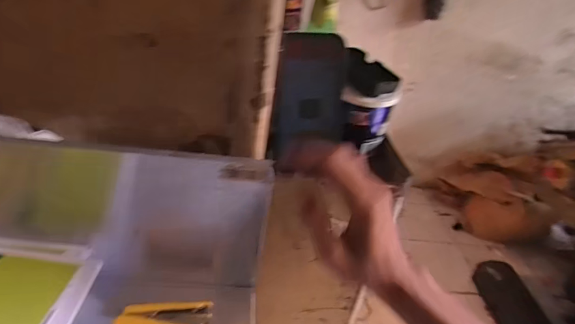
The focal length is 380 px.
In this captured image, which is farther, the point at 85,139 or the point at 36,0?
the point at 85,139

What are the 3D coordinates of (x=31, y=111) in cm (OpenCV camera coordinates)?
(-24.6, -4.9, 34.0)

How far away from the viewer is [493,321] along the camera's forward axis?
144.7 centimetres

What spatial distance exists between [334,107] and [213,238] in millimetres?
223

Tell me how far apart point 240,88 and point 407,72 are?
1.866 meters

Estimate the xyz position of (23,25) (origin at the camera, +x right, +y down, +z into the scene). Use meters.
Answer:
(-0.225, -0.116, 0.304)

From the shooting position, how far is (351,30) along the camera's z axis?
1.898 meters

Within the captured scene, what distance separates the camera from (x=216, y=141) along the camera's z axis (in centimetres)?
37.7

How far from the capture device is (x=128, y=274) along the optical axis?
0.433m

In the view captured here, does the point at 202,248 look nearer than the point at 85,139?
No

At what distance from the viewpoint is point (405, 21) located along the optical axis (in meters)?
1.875

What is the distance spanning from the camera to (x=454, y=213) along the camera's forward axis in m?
2.037

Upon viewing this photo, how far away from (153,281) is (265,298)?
0.164 metres

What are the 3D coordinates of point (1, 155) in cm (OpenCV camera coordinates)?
(-35.6, -0.8, 43.5)

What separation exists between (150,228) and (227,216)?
9.8cm

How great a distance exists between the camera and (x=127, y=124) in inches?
14.01

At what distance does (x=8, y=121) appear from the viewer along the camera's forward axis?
327mm

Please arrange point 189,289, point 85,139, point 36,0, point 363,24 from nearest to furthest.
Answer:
point 36,0, point 85,139, point 189,289, point 363,24

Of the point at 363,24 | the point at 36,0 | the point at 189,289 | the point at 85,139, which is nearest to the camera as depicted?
the point at 36,0

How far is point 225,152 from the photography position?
38.1 centimetres

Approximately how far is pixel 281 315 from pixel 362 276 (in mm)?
298

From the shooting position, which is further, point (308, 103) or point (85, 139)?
point (308, 103)

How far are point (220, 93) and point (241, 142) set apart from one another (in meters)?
0.058
